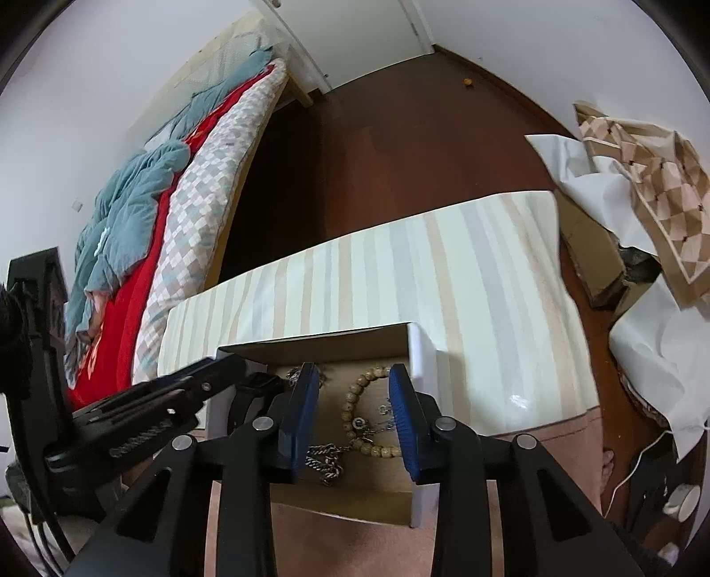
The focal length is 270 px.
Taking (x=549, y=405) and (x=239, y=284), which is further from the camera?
(x=239, y=284)

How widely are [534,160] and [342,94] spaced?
143.6cm

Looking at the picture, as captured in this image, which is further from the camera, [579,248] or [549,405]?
[579,248]

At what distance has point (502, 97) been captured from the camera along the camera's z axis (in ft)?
2.888

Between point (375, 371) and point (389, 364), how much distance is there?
0.013 metres

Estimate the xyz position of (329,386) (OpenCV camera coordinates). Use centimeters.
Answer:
(-2.1, 7.6, 23.8)

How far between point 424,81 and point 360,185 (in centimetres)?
93.4

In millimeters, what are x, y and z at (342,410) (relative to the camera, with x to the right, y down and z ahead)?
(-9, 94, 223)

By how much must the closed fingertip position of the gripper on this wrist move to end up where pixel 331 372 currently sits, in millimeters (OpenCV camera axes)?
(-21, 28, 113)

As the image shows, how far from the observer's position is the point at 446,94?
104.6cm

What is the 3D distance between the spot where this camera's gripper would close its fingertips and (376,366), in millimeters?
96

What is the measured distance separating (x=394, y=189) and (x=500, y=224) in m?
0.771

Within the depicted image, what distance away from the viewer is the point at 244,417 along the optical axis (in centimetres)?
20.2

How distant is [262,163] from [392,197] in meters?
1.059

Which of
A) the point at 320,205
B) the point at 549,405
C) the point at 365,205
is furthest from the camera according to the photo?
the point at 320,205

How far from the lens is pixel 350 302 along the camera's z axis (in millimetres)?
265

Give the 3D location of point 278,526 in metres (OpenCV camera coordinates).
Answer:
(-0.076, 0.227, 0.199)

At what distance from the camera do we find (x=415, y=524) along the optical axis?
10.5 cm

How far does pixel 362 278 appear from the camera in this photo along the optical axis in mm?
269

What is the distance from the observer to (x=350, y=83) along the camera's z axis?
1.573 metres

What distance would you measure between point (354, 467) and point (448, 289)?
171 millimetres

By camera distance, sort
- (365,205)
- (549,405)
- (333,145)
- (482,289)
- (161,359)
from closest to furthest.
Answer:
(549,405) → (482,289) → (161,359) → (365,205) → (333,145)

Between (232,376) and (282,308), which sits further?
(282,308)

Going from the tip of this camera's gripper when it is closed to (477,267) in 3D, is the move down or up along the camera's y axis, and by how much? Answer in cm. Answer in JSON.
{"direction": "up", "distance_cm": 6.6}

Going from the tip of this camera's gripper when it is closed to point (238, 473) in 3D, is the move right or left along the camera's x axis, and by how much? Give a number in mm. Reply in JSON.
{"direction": "left", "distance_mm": 30}

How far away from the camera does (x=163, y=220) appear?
55.8 centimetres

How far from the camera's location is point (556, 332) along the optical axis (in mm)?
169
